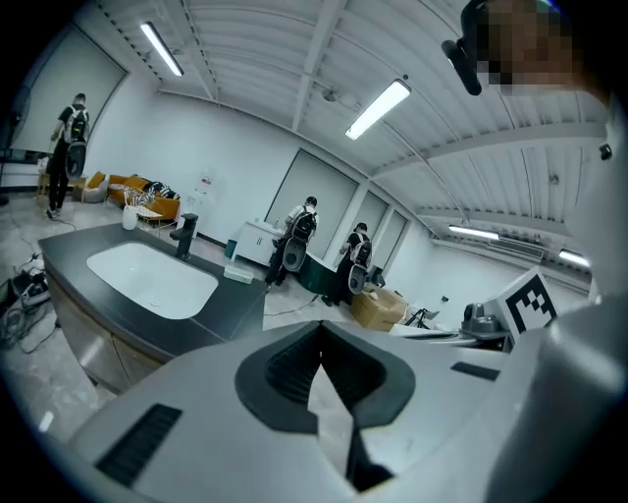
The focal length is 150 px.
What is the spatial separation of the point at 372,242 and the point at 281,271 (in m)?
2.53

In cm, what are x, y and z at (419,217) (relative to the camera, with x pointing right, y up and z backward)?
(287.5, 90.6, -364.3)

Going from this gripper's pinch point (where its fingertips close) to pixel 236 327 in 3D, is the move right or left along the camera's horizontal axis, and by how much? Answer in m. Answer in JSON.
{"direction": "left", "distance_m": 0.229}

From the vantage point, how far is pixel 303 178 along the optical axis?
3042 millimetres

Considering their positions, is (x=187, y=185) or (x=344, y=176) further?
(x=344, y=176)

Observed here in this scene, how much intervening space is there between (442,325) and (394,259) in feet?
7.06

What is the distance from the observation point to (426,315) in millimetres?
2523

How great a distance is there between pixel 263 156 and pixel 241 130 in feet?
2.52

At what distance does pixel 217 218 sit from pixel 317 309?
2612mm

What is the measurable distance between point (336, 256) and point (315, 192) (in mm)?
1583

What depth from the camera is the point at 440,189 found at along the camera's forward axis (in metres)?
2.31

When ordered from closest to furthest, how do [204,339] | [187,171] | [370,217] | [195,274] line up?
[204,339]
[195,274]
[187,171]
[370,217]

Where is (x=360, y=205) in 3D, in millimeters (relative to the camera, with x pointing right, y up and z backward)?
(1036, 1051, -3384)

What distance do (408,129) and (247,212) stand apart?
311.4cm

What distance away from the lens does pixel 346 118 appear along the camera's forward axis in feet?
6.14

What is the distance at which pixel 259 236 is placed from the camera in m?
2.46

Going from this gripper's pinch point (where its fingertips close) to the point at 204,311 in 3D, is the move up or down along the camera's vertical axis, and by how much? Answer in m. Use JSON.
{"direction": "down", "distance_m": 0.120}

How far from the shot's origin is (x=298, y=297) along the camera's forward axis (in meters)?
2.37

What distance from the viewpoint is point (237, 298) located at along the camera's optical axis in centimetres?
47.9

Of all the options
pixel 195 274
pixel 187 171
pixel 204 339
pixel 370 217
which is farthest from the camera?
pixel 370 217

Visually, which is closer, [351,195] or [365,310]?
[365,310]

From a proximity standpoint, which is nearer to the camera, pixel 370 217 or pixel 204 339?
pixel 204 339

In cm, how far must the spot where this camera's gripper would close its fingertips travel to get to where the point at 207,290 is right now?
51.9

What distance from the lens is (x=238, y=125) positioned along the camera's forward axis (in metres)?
2.31

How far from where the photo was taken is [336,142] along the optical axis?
8.764ft

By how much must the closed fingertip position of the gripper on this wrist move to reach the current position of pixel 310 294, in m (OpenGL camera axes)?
(-0.131, -0.777, -2.584)

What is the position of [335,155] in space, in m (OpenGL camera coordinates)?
(0.376, 1.976, -2.797)
